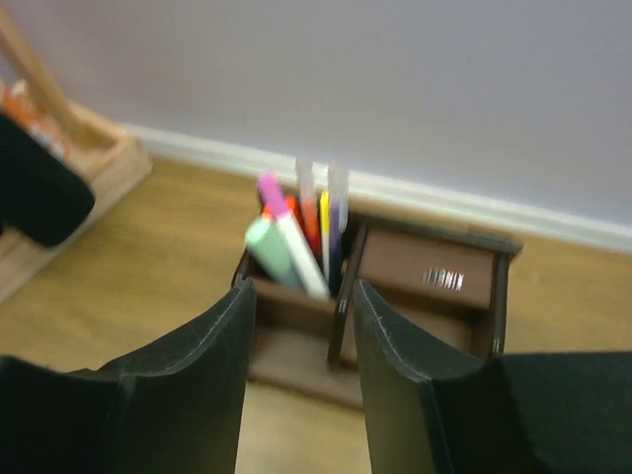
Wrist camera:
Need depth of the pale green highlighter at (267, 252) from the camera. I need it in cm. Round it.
27 cm
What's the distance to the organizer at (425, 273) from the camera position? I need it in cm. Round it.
28 cm
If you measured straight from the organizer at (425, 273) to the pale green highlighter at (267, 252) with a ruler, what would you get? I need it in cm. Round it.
11 cm
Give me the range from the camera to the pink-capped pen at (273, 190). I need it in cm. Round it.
26 cm
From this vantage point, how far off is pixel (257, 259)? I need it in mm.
281 mm
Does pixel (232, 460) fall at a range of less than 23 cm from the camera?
yes
